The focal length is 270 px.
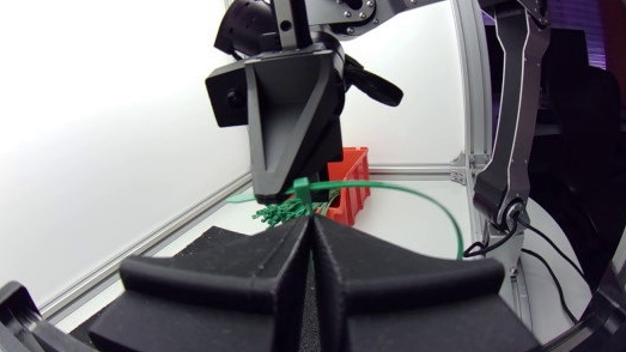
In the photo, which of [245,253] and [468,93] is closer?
[245,253]

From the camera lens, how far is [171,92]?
0.655m

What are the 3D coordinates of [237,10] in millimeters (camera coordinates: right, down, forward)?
(-67, -143, 199)

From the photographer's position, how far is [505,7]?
0.244 metres

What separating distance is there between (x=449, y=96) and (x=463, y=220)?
0.343 meters

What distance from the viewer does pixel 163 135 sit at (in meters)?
0.646

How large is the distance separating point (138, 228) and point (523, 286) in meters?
0.804

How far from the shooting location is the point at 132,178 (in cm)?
56.9

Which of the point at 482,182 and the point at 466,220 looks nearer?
the point at 482,182

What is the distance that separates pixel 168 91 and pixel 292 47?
655mm

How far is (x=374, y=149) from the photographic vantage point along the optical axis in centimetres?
81.3

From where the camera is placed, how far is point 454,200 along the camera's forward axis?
607 mm

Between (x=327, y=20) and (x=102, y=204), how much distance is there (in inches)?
24.10

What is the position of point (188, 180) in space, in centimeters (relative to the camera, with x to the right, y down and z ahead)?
(-36.2, 1.9, 73.5)

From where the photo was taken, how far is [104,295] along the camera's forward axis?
0.422m

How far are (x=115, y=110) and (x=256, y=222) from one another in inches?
17.88

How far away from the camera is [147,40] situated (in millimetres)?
555

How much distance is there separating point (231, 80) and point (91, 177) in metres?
0.532

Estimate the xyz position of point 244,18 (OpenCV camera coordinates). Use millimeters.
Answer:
(-61, -137, 205)

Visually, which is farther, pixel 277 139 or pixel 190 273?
pixel 277 139

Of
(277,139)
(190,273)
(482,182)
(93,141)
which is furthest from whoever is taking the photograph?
(93,141)

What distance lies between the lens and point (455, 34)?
571 mm

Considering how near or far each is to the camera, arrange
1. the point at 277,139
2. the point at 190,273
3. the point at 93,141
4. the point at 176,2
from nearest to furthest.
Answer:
the point at 190,273
the point at 277,139
the point at 93,141
the point at 176,2
